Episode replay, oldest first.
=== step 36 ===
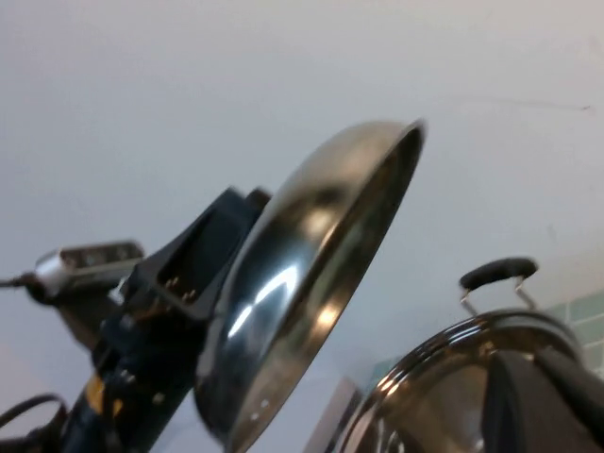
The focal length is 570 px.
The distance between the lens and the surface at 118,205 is 0.801 metres.
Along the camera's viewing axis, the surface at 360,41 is 0.589 metres out.
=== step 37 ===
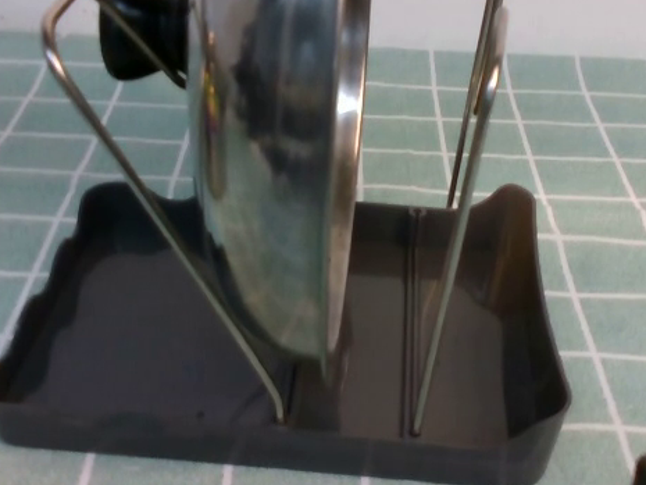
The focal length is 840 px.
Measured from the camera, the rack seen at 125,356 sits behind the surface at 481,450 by 0.079 metres.
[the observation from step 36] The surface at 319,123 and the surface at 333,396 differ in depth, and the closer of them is the surface at 319,123.
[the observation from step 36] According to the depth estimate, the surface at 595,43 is 0.517 metres from the camera.
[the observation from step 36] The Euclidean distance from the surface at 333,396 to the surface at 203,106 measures 0.434 metres.
